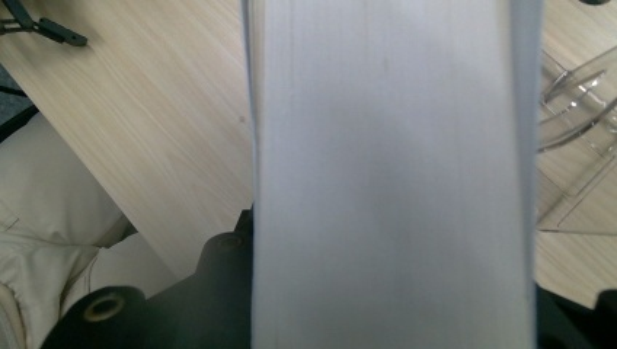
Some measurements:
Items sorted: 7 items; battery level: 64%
### Quick one: point (220, 284) nearer the lens than the point at (582, 109)?
yes

### Depth to point (550, 67), please. (in metres)
0.321

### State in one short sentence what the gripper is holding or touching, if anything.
The gripper seems to be holding a large pale block with fine lines along it.

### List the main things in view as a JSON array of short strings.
["large pale grey-white block with fine lines along it", "light wood-grain tabletop", "clear plastic holder", "black gripper parts", "light-coloured trousers", "black object at the top left"]

### Less than 0.5 m from the camera: is that where point (157, 127) is?
yes

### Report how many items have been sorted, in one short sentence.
7 items have been sorted.

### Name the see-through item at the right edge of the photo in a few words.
A clear plastic holder

